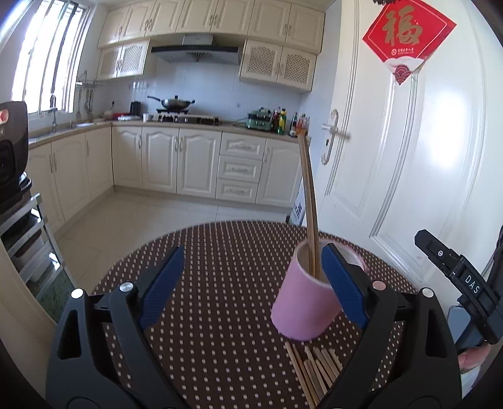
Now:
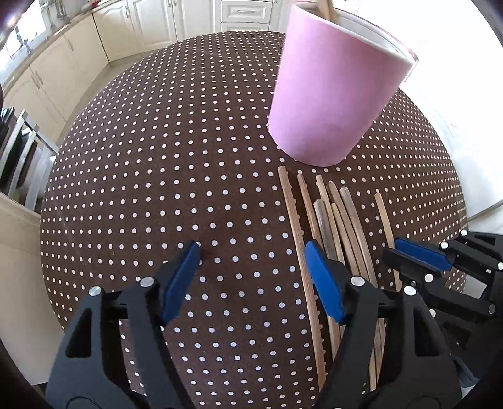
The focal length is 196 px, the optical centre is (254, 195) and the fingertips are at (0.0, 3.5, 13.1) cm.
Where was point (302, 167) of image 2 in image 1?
[295, 342]
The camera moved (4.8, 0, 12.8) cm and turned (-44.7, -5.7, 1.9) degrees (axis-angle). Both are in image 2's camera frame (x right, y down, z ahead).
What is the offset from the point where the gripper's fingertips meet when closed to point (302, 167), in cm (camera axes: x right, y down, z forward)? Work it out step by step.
In image 1: (295, 342)
Lens distortion: too large to triangulate
Depth by eye ≈ 14.4 cm
Right of the camera ≈ 3.7 cm
Down from the camera ≈ -2.1 cm
From the fingertips = (right, down, depth) - fingertips = (3.7, -2.1, 14.4) - (0.0, 3.5, 13.1) = (3.7, -5.6, 1.3) cm
Between the fingers? no
